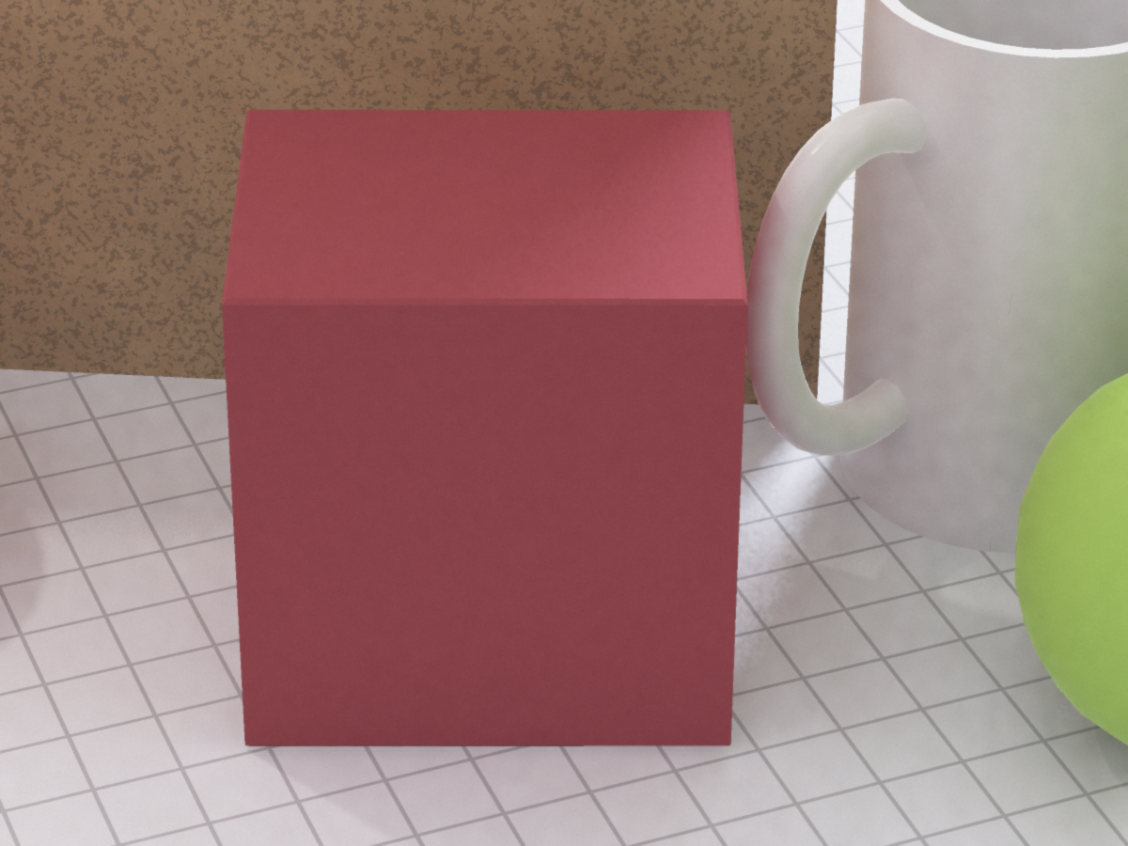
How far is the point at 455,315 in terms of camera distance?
0.64m

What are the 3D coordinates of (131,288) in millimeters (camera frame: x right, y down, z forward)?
(-89, -28, 786)

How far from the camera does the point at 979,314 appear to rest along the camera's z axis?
2.355ft

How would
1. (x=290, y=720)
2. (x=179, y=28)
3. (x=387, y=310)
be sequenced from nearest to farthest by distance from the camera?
(x=387, y=310) → (x=290, y=720) → (x=179, y=28)

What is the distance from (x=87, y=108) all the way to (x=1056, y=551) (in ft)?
0.73

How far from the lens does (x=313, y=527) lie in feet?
2.19

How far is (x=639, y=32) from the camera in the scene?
74.4 centimetres

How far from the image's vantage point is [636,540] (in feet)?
2.19

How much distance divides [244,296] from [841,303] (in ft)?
0.70

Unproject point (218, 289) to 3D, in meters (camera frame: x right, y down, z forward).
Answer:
(-0.071, -0.028, 0.784)

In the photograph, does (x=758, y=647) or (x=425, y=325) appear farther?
(x=758, y=647)

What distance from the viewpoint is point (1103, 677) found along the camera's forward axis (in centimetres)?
66.2

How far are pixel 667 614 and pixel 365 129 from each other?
104 mm

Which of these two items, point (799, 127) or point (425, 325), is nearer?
point (425, 325)

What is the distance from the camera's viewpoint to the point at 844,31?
0.93m

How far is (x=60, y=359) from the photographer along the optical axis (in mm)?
797

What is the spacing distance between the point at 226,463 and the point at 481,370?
0.442ft
